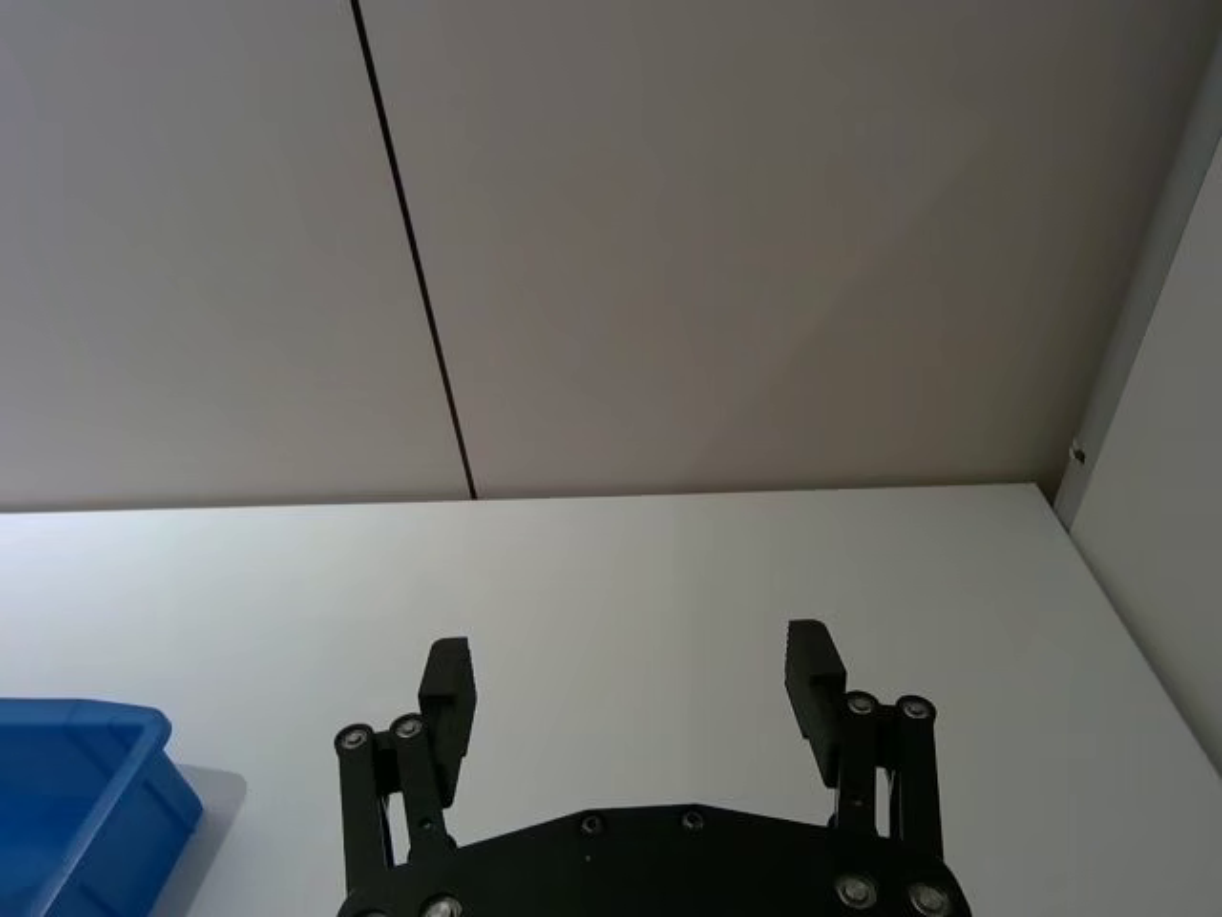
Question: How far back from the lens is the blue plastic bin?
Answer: approximately 32.2 centimetres

